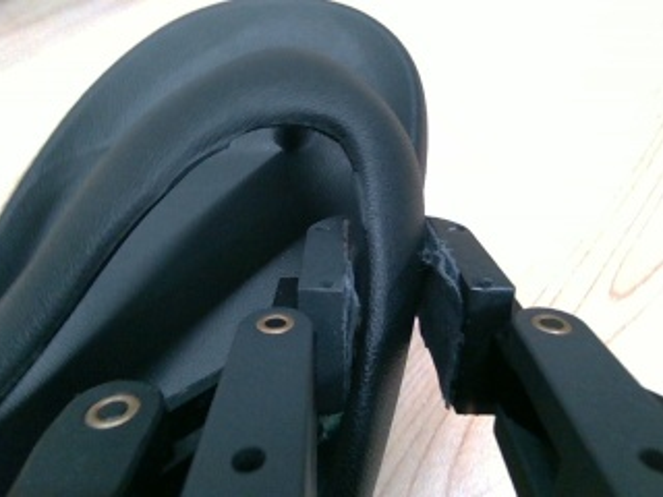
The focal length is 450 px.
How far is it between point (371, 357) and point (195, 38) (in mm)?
138

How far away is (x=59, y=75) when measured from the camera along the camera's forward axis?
0.536 ft

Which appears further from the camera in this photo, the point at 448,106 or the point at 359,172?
the point at 448,106

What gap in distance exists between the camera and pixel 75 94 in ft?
0.529

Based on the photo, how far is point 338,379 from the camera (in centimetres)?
7.7

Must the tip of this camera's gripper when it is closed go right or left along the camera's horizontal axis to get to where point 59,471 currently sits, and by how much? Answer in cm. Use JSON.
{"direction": "left", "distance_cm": 4.1}

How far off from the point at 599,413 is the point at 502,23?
0.188 m

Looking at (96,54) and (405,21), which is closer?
(96,54)

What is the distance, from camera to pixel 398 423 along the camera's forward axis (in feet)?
0.429

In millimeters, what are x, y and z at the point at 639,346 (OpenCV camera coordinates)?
(102, 33, 146)

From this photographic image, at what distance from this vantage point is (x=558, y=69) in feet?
0.616

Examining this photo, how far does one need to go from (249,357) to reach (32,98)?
0.488 feet

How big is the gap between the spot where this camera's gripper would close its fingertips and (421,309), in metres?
0.022

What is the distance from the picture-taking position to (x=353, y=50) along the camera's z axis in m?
0.168

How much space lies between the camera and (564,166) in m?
0.170

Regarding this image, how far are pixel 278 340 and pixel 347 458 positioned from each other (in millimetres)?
31

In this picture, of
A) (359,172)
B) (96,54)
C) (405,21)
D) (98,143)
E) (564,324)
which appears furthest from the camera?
(405,21)

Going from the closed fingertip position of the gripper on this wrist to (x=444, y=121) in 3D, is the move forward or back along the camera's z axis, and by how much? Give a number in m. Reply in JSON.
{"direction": "forward", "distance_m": 0.059}

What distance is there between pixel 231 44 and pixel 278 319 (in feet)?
0.415

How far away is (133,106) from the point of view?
0.147 metres

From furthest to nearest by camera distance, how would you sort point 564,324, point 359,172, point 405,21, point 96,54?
point 405,21
point 96,54
point 359,172
point 564,324

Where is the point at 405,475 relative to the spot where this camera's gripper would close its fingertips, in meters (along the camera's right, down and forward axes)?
(0.009, 0.057, 0.013)

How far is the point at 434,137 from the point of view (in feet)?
0.554

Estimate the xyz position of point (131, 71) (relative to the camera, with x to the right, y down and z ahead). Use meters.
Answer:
(-0.068, -0.061, 0.154)

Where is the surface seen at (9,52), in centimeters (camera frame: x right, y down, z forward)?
(-11.7, -7.1, 16.5)

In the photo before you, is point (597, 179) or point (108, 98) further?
point (597, 179)

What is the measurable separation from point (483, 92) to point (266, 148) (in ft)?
0.307
